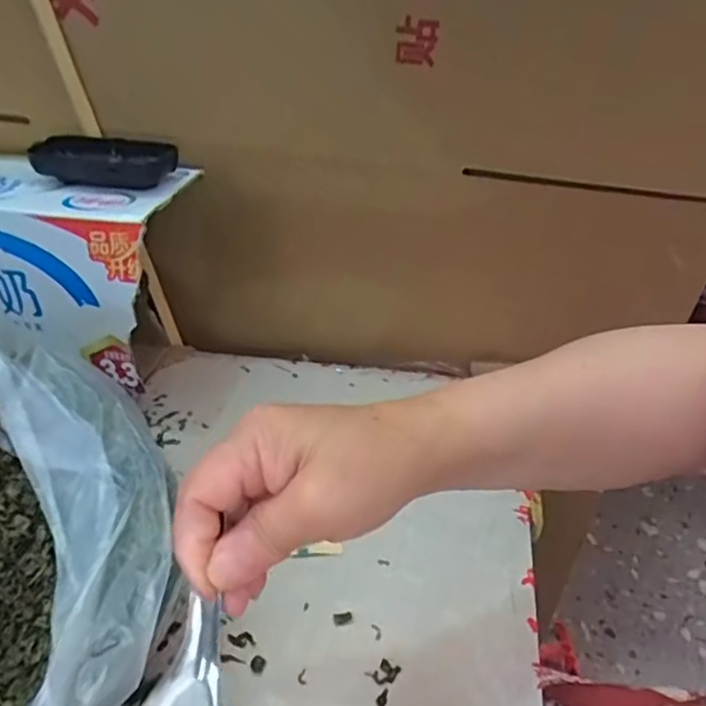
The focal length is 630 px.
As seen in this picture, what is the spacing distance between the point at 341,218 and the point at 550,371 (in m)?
0.33

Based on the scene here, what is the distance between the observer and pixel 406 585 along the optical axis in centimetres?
42.7

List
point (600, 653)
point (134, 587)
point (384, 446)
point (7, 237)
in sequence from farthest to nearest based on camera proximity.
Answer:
1. point (600, 653)
2. point (7, 237)
3. point (134, 587)
4. point (384, 446)

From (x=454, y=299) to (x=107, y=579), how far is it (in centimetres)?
40.1

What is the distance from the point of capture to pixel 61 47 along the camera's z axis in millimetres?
504

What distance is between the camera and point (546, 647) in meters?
1.01

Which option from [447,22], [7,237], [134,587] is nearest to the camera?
[134,587]

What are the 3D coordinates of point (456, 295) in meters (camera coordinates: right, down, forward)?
(0.099, -0.055, 0.598)

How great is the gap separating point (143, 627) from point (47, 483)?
0.12m

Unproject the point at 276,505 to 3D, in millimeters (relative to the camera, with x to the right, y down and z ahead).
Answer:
(-29, 59, 242)

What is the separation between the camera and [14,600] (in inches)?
14.09

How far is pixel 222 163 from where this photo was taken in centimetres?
57.9

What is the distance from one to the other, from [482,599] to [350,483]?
0.775 ft

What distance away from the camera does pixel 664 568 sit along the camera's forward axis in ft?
3.95

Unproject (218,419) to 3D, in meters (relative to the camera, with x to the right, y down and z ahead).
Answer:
(-0.123, 0.061, 0.575)

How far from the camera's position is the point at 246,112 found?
0.52 meters

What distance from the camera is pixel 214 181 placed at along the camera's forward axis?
1.965ft

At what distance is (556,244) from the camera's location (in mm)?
523

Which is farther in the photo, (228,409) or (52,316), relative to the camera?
(228,409)

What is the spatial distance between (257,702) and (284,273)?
415mm

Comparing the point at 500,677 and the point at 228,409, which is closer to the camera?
the point at 500,677

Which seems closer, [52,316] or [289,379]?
[52,316]

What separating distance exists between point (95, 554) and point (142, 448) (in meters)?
0.06
